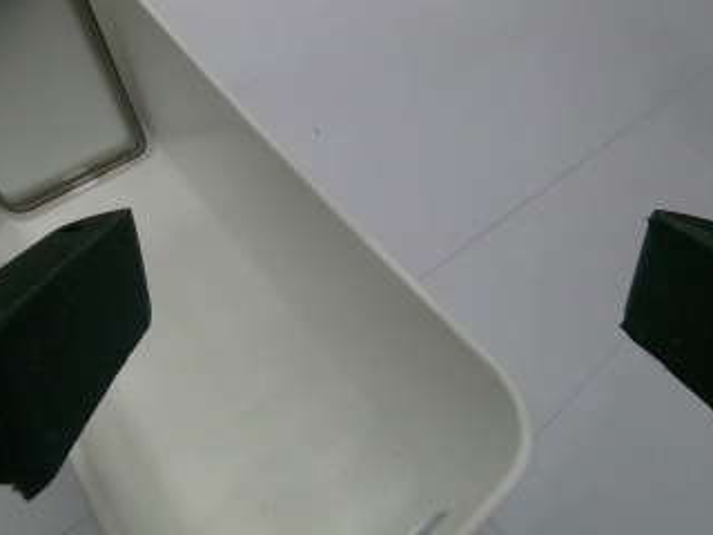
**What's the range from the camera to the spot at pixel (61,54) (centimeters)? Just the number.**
22.8

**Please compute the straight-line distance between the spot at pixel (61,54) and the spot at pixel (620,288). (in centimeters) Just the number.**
31.4

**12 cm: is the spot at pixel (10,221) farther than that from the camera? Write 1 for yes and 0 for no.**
1

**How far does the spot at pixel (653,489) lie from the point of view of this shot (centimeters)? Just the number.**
21.4

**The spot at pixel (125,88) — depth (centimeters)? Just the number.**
25.5

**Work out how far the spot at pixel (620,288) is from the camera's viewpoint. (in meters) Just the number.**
0.272

